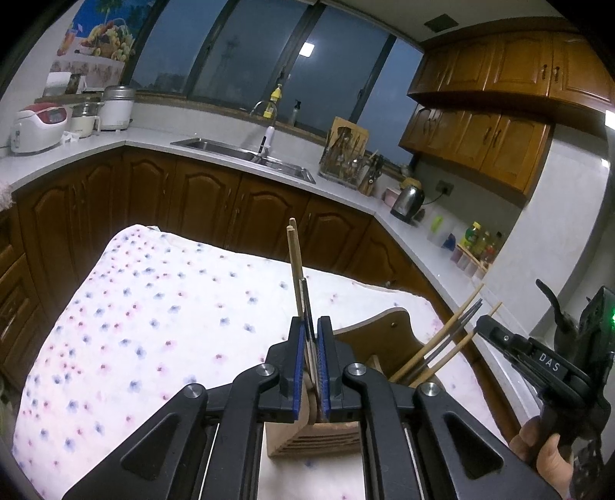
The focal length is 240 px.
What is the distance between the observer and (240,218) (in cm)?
115.3

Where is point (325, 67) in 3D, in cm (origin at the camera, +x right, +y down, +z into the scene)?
(11.9, -144.3, 132.1)

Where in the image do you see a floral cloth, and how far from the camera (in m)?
[135, 308], 0.261 m

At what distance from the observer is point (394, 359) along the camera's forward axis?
202 mm

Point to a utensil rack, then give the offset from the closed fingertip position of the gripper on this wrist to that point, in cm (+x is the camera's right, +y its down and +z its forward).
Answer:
[346, 161], offset (24.1, -68.3, 130.4)

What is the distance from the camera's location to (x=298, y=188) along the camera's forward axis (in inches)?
44.27

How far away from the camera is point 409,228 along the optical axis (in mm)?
1238

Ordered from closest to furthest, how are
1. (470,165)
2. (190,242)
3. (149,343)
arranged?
(149,343) → (190,242) → (470,165)

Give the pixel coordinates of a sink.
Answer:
(246,154)

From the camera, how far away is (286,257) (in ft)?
4.342

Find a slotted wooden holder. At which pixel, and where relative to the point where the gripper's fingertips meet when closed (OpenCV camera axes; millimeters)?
(308, 439), offset (-1, 107, 22)

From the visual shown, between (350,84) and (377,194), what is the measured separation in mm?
921

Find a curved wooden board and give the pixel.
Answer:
[384,327]

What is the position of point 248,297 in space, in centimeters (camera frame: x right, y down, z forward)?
(-9.8, 5.8, 37.5)

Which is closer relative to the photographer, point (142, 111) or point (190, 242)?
point (190, 242)

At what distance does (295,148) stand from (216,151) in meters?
0.559

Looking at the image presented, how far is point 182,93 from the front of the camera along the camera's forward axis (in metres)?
1.230

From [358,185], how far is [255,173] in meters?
0.809

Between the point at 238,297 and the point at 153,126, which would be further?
the point at 153,126

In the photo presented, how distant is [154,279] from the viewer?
0.318 metres

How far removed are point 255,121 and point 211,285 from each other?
4.582 ft

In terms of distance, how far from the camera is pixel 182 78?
1164 mm

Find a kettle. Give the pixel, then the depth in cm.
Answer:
[408,200], 127.6 cm
